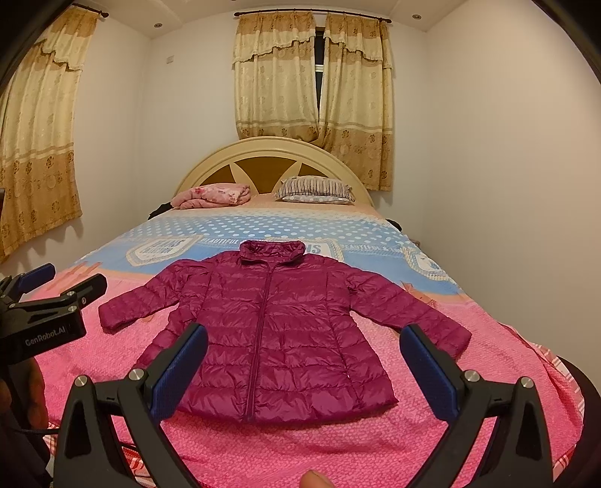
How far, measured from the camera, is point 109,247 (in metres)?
0.842

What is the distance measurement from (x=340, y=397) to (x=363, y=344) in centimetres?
12.6

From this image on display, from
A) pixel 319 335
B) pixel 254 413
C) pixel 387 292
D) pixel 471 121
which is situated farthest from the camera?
pixel 471 121

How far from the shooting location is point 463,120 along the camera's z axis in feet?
3.936

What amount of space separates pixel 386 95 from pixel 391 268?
72.03 inches

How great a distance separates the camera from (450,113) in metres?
1.333

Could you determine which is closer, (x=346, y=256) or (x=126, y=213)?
(x=346, y=256)

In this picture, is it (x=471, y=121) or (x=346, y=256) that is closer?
(x=346, y=256)

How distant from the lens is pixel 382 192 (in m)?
2.048

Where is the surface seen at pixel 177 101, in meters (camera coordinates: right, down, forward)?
(-1.258, -1.591, 1.682)

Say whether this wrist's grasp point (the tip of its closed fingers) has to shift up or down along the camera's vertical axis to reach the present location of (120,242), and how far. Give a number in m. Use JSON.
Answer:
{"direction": "up", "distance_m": 0.119}

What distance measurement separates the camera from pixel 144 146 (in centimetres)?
183.9

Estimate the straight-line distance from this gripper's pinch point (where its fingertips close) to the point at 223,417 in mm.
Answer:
252

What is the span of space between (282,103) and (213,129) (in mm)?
692

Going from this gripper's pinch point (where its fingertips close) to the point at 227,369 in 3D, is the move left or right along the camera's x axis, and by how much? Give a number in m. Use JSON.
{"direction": "left", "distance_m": 0.122}

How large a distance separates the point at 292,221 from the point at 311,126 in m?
1.115

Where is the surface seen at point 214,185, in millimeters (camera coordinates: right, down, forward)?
(-662, -552, 1600)

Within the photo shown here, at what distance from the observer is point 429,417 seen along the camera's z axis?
0.255 meters

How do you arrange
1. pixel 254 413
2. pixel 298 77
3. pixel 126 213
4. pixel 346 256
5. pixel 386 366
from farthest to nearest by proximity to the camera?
pixel 126 213, pixel 298 77, pixel 346 256, pixel 386 366, pixel 254 413

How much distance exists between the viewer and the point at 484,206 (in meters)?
1.177

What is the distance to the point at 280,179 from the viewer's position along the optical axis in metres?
1.968

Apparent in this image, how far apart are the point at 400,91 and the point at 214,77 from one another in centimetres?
180.7

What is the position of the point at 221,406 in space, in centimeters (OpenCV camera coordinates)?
(-11.6, 21.2, 26.7)

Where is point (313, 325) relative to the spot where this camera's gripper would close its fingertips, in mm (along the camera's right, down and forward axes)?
(22, 97, 319)

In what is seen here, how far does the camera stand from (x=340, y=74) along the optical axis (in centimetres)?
157.9

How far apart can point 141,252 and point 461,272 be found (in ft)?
6.729

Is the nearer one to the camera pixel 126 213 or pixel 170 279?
pixel 170 279
